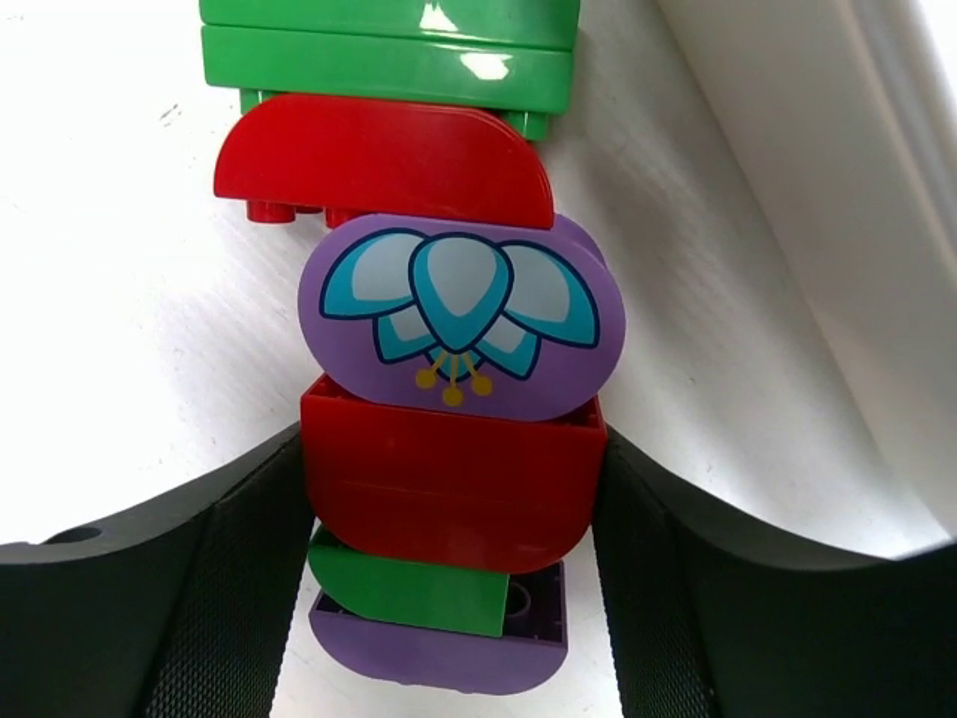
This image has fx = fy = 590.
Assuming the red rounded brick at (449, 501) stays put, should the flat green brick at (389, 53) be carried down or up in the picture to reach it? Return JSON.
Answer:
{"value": "down"}
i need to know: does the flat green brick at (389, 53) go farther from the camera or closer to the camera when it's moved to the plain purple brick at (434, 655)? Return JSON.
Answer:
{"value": "farther"}
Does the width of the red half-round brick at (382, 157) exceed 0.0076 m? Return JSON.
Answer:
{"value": true}
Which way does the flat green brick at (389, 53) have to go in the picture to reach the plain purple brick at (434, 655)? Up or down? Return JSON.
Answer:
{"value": "down"}
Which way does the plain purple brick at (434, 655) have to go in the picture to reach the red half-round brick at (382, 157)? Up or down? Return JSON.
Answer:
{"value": "up"}
